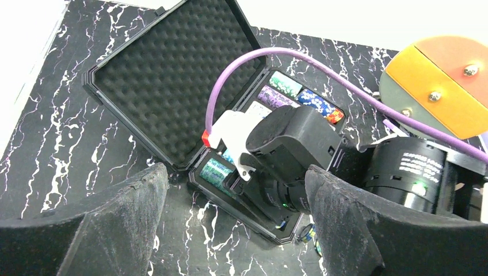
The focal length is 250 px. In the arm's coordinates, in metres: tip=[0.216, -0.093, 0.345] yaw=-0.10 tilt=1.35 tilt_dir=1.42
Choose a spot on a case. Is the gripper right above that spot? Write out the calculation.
Case: pixel (151, 81)
Spot straight below the gripper: (199, 232)
Error right in the image ~ -0.102 m
Error up in the image ~ 0.218 m
Image right, in the arm's axes = (cos(yaw), sin(yaw)) = (cos(-0.10), sin(-0.10)) = (0.995, -0.100)
Image up, in the arm's axes = (-sin(yaw), cos(yaw)) = (0.100, 0.995)
Move = error right * image right + error up * image up = -0.102 * (0.995, -0.100) + 0.218 * (0.100, 0.995) = (-0.080, 0.227) m
New position = tip + move = (0.216, -0.093) + (-0.080, 0.227) = (0.136, 0.134) m
Length of the move = sqrt((-0.080)**2 + 0.227**2) = 0.241 m
Lined up (within 0.02 m)? 0.241 >= 0.02, so no
